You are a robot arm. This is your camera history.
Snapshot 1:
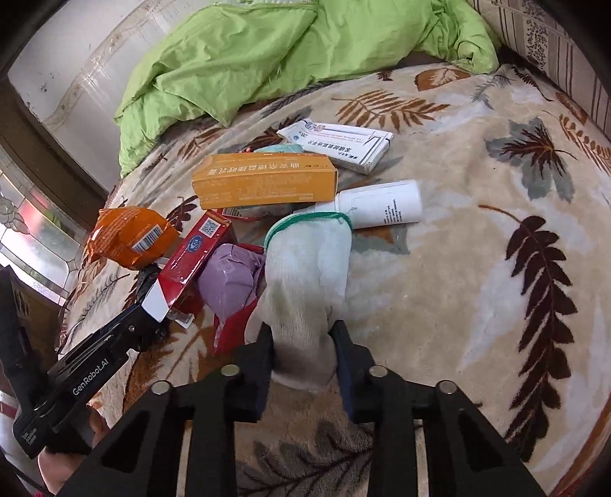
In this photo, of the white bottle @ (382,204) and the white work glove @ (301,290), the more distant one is the white bottle.
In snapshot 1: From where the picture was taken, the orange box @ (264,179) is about 153 millimeters away.
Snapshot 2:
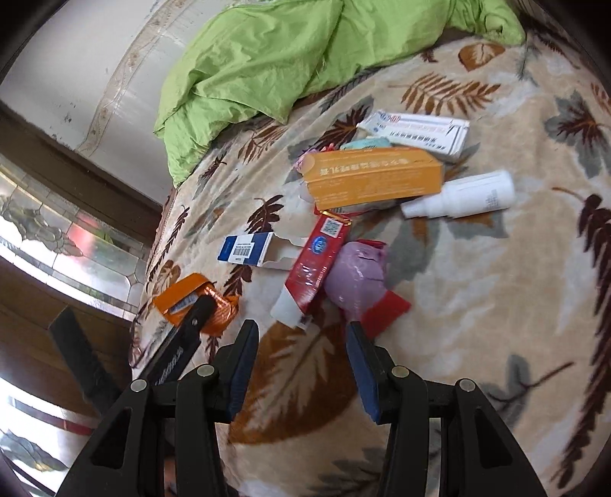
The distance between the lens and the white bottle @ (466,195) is 138 millimeters.
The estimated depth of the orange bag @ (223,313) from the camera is 213 millimeters.
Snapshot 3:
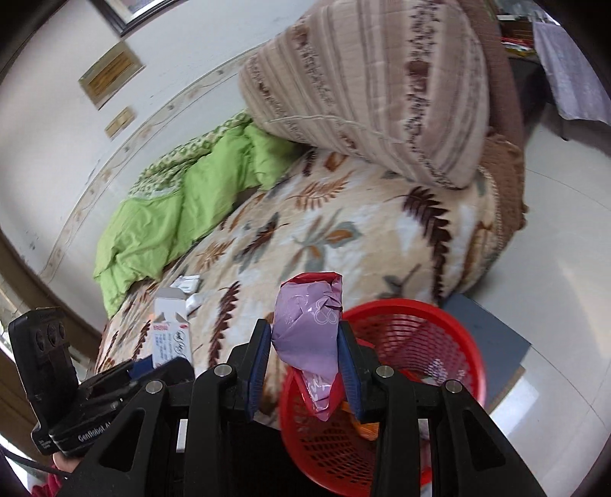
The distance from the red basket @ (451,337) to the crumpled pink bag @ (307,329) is 171 millimeters.
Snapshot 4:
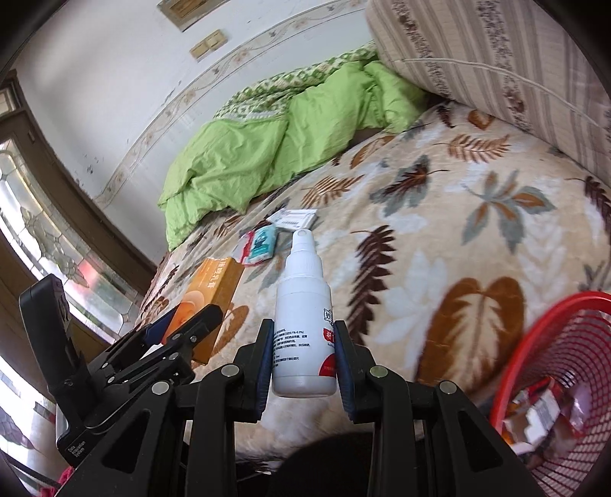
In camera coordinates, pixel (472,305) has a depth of 179 millimeters.
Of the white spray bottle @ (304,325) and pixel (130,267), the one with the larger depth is pixel (130,267).
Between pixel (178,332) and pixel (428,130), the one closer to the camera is pixel (178,332).
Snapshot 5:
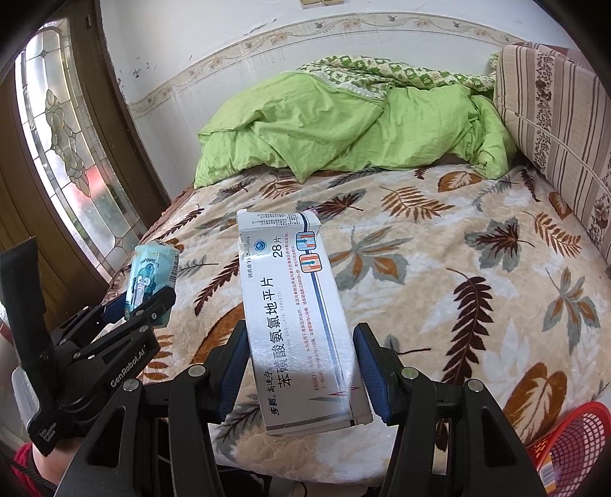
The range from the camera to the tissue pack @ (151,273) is 175 millimeters.
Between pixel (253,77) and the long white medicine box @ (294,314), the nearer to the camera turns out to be the long white medicine box @ (294,314).
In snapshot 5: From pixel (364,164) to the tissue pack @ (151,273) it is 616 millimeters.
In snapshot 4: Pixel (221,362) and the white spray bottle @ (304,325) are 273 millimeters apart.
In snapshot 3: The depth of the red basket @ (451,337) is 191 millimeters.
